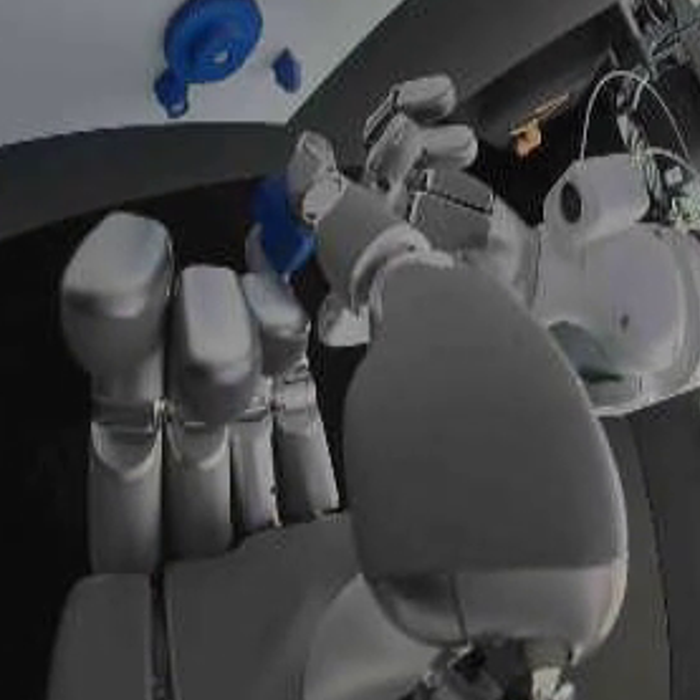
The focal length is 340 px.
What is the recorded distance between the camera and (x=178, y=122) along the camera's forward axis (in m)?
0.23

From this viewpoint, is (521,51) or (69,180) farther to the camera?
(521,51)

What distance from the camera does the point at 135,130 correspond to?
7.91 inches

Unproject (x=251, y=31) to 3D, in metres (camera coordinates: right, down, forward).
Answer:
(-0.057, -0.149, 0.160)

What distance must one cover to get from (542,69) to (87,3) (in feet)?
4.50

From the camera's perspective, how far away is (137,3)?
112mm

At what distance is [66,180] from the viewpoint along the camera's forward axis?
19.4 centimetres

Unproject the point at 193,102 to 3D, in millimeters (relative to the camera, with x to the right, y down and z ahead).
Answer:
(-118, -149, 213)

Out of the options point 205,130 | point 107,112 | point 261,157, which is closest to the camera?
point 107,112

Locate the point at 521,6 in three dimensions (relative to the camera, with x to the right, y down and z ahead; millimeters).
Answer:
(217, -334, 304)

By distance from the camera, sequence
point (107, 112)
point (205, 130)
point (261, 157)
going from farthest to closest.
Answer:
point (261, 157) → point (205, 130) → point (107, 112)

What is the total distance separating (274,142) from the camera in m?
0.36

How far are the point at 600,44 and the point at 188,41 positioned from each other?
1.35 meters

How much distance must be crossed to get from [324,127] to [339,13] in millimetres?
198

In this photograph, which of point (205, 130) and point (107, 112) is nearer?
point (107, 112)

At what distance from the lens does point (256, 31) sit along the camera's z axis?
16.3 cm

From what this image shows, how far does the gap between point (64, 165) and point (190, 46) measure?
0.412 ft

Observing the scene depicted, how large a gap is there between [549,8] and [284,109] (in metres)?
0.39

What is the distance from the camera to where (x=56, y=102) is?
0.418 ft

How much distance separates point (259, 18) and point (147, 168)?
0.543ft

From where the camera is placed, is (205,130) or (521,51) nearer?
(205,130)

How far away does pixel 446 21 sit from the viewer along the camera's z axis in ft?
0.94

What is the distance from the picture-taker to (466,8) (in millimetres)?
274
